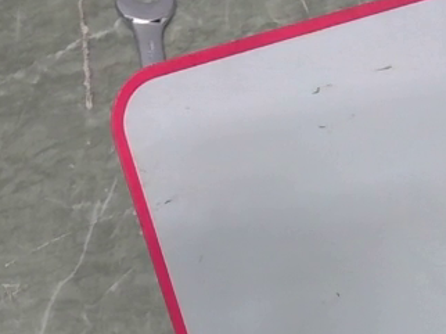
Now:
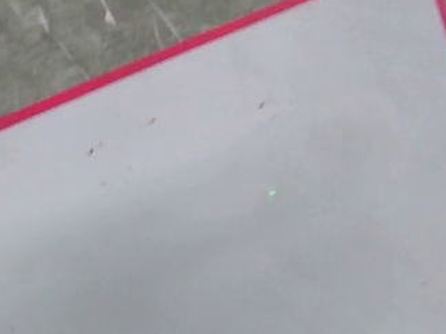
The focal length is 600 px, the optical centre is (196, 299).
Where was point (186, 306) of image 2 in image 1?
[375, 271]
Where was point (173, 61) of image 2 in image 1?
[427, 3]
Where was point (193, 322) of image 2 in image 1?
[378, 288]
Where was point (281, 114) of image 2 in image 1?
out of view
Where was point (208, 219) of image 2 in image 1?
[421, 184]
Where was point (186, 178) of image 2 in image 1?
[409, 135]
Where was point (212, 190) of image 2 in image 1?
[433, 153]
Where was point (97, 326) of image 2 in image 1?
[282, 272]
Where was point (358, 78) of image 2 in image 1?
out of view
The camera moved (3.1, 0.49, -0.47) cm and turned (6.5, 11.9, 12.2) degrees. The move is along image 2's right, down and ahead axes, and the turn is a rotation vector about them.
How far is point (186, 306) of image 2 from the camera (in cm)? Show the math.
In image 1: (375, 271)
Lens distortion: small
Without the rotation = (375, 271) rotated by (-6.5, -11.9, -12.2) degrees = (244, 316)
Parallax in x = 244 - 186 = 58 px
Pixels from centre = 244 - 196 = 48 px
Depth = (focal length · move right - pixels from centre · move ahead) / parallax = (600 · 3.1 - 48 · (-0.47)) / 58 = (1860 - (-22.56)) / 58 = 1882.56 / 58 = 32.5 cm
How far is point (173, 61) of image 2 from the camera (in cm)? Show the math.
In image 1: (427, 3)
Lens distortion: small
Without the rotation = (427, 3) rotated by (-6.5, -11.9, -12.2) degrees = (232, 69)
Parallax in x = 232 - 173 = 59 px
Pixels from centre = 232 - 196 = 36 px
Depth = (focal length · move right - pixels from centre · move ahead) / parallax = (600 · 3.1 - 36 · (-0.47)) / 59 = (1860 - (-16.92)) / 59 = 1876.92 / 59 = 31.8 cm
